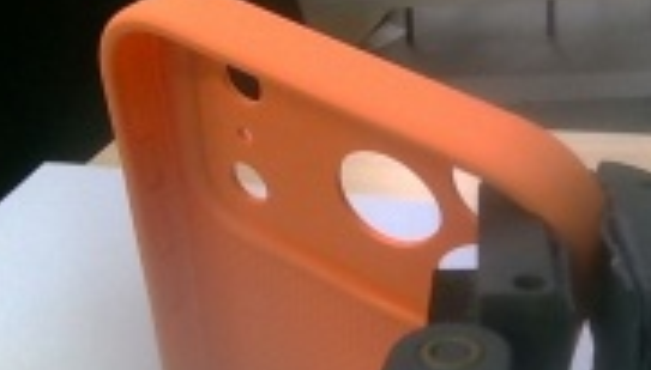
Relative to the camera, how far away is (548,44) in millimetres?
1921

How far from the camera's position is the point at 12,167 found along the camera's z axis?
1.456m

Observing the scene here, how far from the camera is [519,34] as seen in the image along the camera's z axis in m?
2.014

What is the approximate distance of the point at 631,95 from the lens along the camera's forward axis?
1.641 m

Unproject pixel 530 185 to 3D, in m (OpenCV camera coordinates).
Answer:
(0.024, 0.000, 0.088)

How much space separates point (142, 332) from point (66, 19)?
1.201 metres

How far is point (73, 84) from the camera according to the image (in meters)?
1.580

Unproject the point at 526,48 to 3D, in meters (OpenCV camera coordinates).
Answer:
(0.515, -0.352, 1.949)

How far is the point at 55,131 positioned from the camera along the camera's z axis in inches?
60.63

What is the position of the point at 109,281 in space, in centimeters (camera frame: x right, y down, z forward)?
(-12.8, 6.0, 52.2)

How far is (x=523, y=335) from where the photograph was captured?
0.246ft

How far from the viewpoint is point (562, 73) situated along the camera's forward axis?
180.6cm

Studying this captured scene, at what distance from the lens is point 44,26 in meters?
1.511
